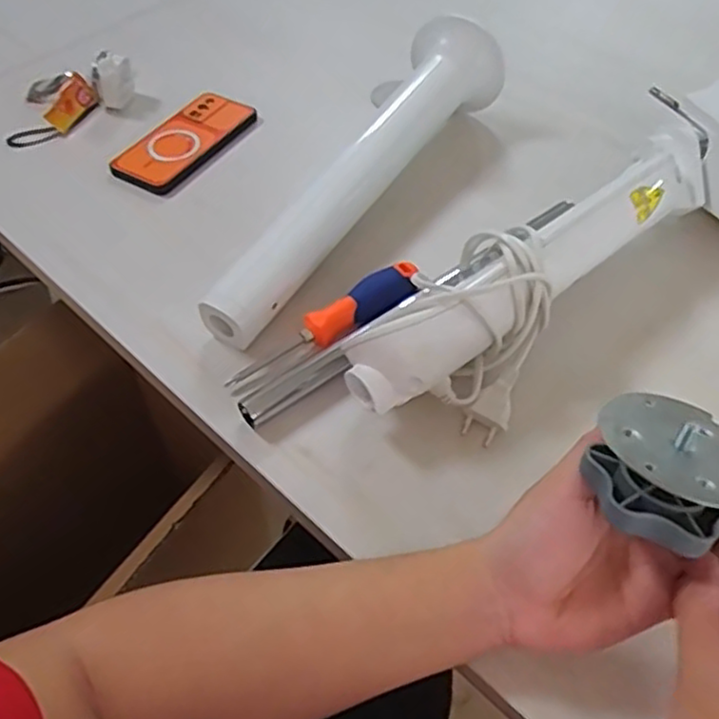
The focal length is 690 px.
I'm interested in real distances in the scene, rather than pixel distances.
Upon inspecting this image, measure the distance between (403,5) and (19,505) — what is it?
3.478ft

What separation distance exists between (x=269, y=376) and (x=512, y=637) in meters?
0.257

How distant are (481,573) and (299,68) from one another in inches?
44.76

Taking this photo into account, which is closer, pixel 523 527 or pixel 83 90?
pixel 523 527

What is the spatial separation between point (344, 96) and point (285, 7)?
232 mm

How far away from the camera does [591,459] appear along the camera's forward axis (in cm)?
37.8

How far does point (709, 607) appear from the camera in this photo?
0.348 meters

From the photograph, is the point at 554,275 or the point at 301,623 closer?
the point at 301,623

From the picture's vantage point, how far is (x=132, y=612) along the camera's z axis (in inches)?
15.48

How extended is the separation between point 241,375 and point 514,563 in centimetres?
25.0

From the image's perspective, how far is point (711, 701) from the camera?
33.6 cm

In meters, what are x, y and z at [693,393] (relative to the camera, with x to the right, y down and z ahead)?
(0.260, 0.025, 0.558)

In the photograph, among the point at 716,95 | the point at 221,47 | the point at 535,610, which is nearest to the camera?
the point at 535,610

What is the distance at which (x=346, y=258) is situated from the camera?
0.622 m

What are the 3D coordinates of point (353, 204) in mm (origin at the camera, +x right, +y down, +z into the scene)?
(-6, -136, 604)

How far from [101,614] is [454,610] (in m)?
0.199

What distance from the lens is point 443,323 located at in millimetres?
469

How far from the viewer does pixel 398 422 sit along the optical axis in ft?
1.690

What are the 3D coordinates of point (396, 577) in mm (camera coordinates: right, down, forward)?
(20, 122, 399)

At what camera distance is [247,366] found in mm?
539

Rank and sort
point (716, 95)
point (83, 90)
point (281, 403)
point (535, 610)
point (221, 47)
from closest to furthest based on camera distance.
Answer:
point (535, 610)
point (281, 403)
point (716, 95)
point (83, 90)
point (221, 47)

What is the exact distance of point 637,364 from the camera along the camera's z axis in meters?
0.566

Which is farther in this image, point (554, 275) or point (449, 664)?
point (554, 275)
